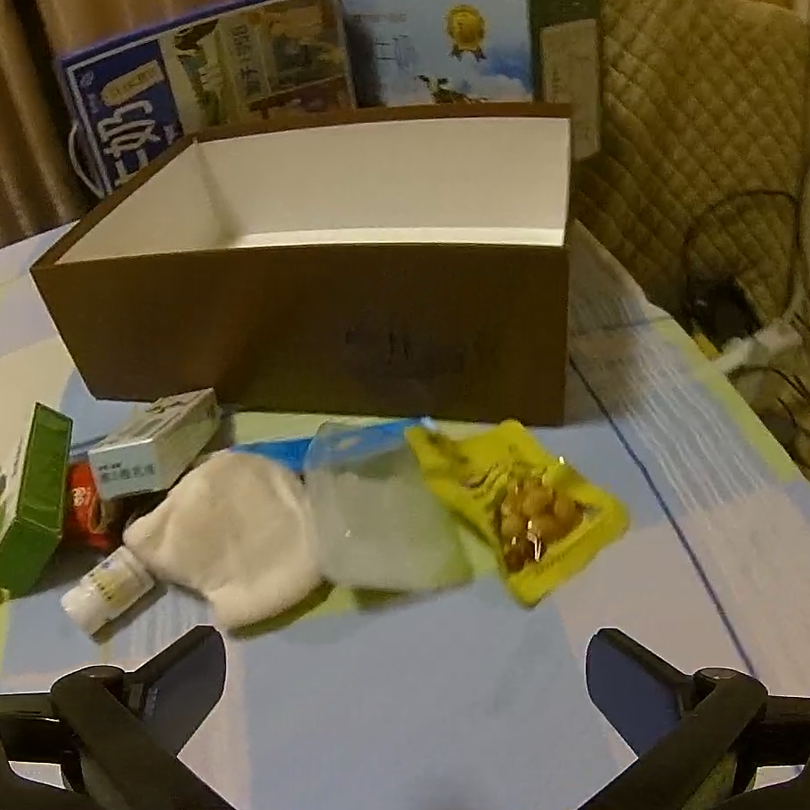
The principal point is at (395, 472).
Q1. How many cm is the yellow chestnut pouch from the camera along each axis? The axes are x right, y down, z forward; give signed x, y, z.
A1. (6.5, 2.0, 31.6)

